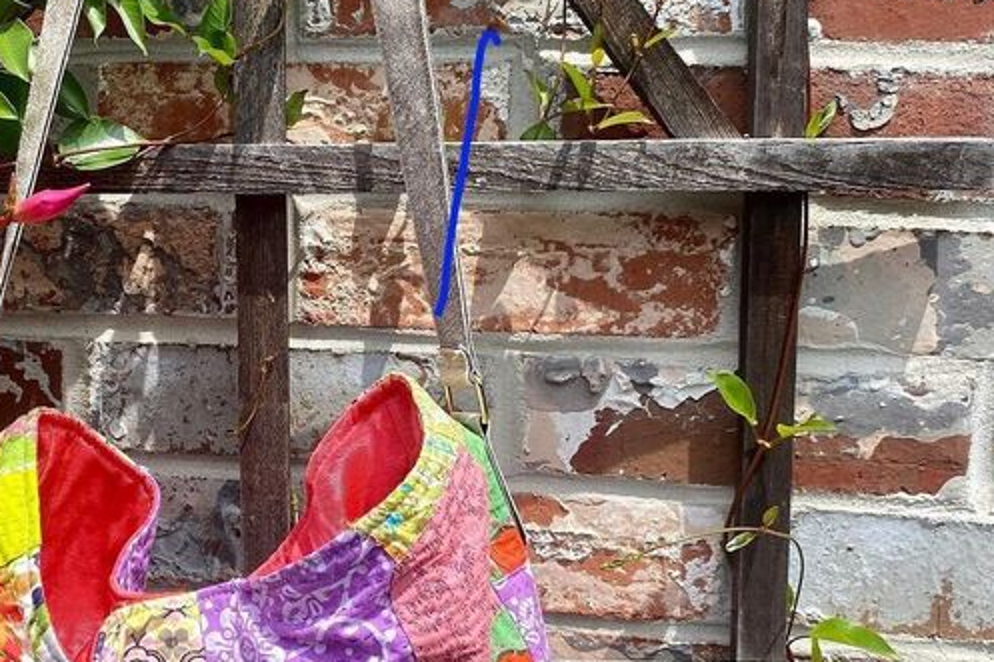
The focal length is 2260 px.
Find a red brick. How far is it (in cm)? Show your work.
Location: (527, 273)
Endpoints: (299, 269), (727, 277)
Span in the image = √((727 − 299)² + (277 − 269)²) = 428 px
Real span ≈ 19.9 cm
Distance from the camera = focal length × real span / span in the image = 2260 × 19.9 / 428 = 105.1 cm
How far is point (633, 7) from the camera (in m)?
1.001
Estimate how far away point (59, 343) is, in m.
1.088
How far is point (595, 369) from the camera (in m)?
1.049
